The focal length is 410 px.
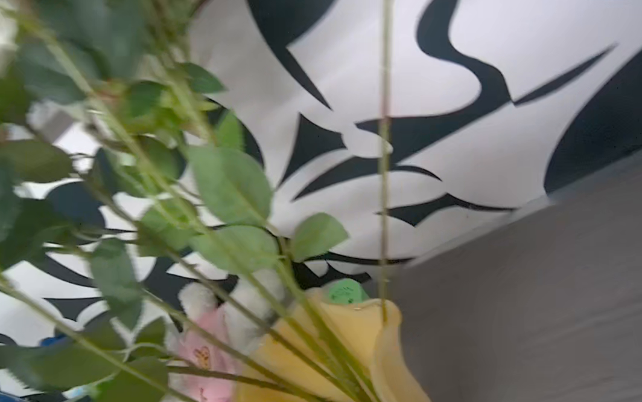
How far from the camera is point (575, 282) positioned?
0.395 metres

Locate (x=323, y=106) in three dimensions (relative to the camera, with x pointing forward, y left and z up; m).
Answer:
(0.435, -0.004, 0.089)

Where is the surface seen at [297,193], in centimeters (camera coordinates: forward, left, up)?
(50.8, 2.7, 0.6)

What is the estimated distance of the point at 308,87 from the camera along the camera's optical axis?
16.65 inches

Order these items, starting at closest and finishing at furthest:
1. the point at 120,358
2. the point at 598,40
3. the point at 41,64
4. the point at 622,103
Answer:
the point at 41,64 → the point at 120,358 → the point at 598,40 → the point at 622,103

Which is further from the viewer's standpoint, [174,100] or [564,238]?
[564,238]

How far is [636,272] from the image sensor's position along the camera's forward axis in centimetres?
36.3

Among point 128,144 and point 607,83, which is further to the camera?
point 607,83

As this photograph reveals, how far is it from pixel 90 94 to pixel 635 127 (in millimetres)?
512

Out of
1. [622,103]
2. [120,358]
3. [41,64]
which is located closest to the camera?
[41,64]

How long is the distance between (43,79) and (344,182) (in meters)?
0.325

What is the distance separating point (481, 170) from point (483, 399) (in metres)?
0.241

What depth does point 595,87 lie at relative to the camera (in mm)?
408

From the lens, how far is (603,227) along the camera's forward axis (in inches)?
16.24

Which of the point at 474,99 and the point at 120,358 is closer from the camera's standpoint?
the point at 120,358

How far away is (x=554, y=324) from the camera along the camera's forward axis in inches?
15.10

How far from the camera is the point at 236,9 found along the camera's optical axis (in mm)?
380

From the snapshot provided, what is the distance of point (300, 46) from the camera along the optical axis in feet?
1.302

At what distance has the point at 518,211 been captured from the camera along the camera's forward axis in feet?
1.629

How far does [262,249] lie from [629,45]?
1.297ft

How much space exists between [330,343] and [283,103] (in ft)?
0.819

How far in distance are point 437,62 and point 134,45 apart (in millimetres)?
282

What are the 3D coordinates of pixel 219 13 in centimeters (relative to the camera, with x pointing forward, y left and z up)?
(38.3, 8.5, 14.9)
